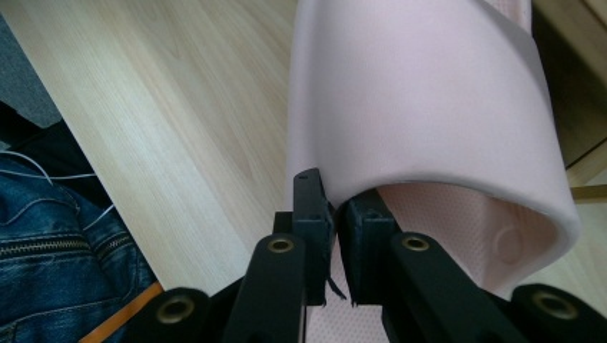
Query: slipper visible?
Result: yes
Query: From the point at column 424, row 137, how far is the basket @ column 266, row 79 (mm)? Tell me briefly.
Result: The camera can't see the basket from here.
